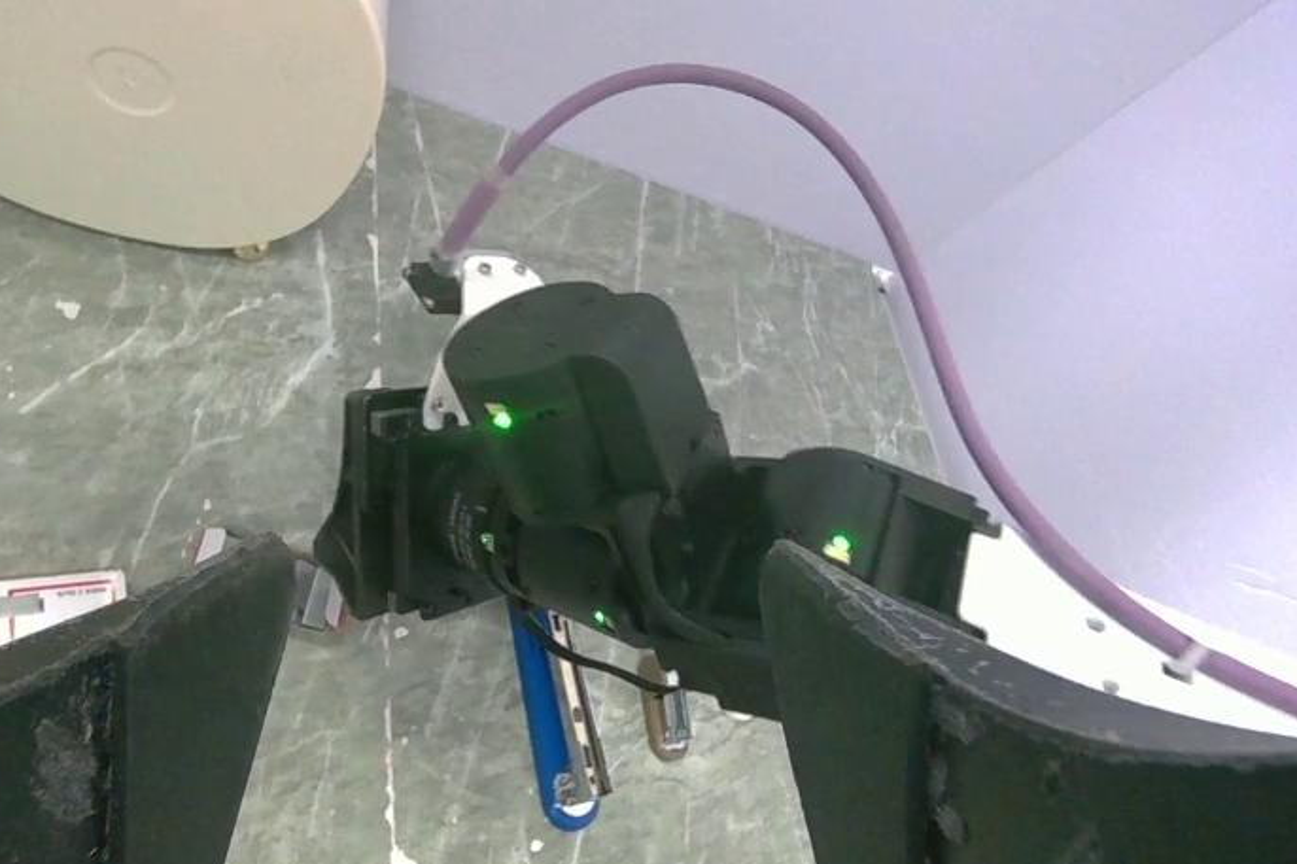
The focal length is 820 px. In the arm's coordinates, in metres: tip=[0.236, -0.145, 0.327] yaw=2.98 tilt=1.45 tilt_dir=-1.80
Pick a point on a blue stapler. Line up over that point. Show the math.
Blue stapler: pixel (543, 728)
Where the gripper would land: (197, 792)
Offset right in the image ≈ 0.180 m
Offset up in the image ≈ 0.051 m
Image right, in the arm's axes = (cos(yaw), sin(yaw)) = (cos(2.98), sin(2.98)) = (-0.987, 0.161)
Image up, in the arm's axes = (-sin(yaw), cos(yaw)) = (-0.161, -0.987)
Move = offset right × image right + offset up × image up = 0.180 × (-0.987, 0.161) + 0.051 × (-0.161, -0.987) = (-0.186, -0.021) m
Goal = tip + move = (0.236, -0.145) + (-0.186, -0.021) = (0.050, -0.166) m
Distance to move = √((-0.186)² + (-0.021)²) = 0.187 m
Lined up before moving (within 0.02 m)? 0.187 ≥ 0.02, so no
